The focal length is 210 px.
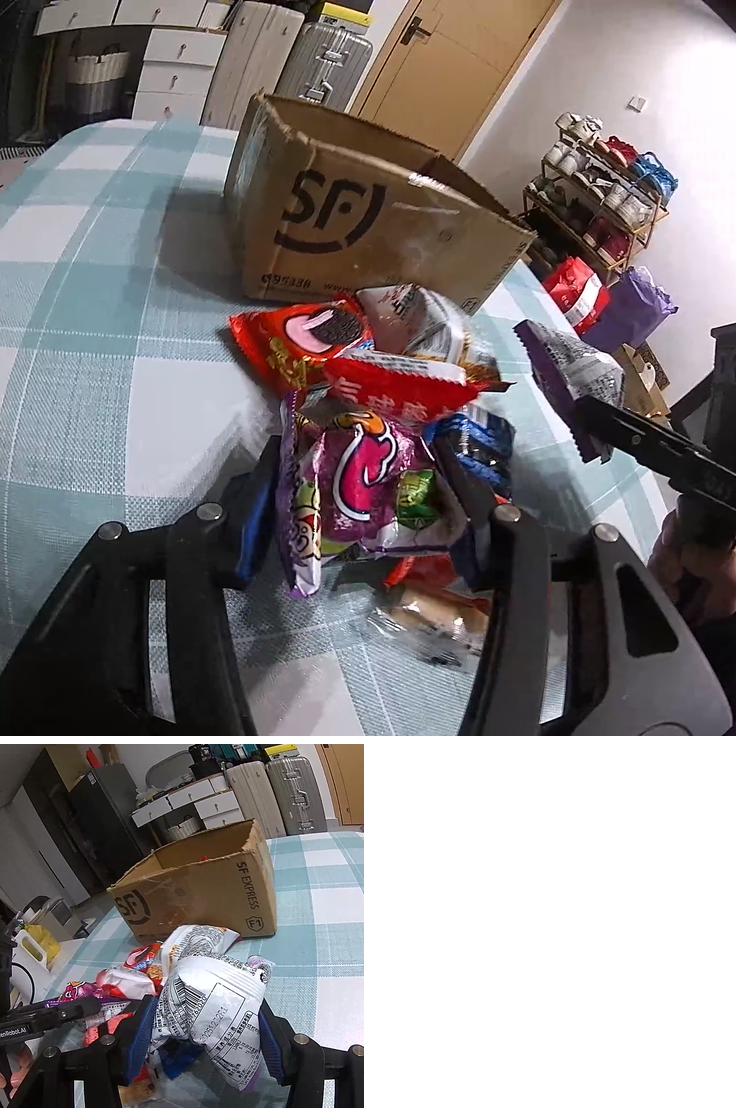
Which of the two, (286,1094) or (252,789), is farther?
(252,789)

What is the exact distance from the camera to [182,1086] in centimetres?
13.1

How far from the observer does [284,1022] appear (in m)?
0.076

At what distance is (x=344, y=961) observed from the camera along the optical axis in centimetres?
14.5

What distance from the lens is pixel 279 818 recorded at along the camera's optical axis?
132.8 cm

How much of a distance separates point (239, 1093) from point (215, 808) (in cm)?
177.9

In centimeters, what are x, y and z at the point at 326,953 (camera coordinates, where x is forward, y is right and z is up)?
(16.2, 13.8, -2.3)

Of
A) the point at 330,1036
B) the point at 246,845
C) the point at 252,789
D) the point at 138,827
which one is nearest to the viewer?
the point at 330,1036

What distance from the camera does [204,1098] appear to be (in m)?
0.116

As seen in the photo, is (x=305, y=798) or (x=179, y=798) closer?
(x=305, y=798)

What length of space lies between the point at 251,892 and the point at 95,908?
261.6 cm

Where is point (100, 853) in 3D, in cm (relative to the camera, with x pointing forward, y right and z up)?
(226.5, -98.7, 89.0)

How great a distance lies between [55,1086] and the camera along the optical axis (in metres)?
0.043

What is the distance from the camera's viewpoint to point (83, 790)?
5.471 ft

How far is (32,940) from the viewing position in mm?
658

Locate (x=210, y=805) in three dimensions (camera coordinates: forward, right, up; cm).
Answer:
(148.9, 20.3, 100.8)

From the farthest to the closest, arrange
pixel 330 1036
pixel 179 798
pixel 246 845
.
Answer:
pixel 179 798, pixel 246 845, pixel 330 1036

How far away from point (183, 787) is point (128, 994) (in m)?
1.802

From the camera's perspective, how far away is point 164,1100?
0.125 meters

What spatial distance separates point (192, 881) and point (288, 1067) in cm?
17.7

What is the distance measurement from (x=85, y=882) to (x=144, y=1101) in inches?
122.54

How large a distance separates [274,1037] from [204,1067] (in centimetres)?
10.0
